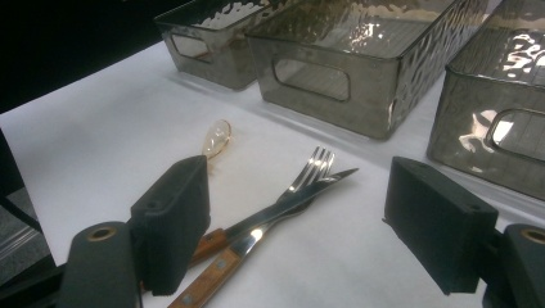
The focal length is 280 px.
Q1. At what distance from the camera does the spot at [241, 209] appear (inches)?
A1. It's about 8.5 in away.

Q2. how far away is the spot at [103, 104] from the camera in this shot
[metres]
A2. Close to 0.387 m.

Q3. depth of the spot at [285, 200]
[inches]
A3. Its depth is about 8.1 in.

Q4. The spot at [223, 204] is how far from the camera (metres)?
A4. Its depth is about 0.224 m.

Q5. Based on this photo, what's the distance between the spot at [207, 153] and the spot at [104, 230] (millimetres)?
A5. Straight line: 210 mm.

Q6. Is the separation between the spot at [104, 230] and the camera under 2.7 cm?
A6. no

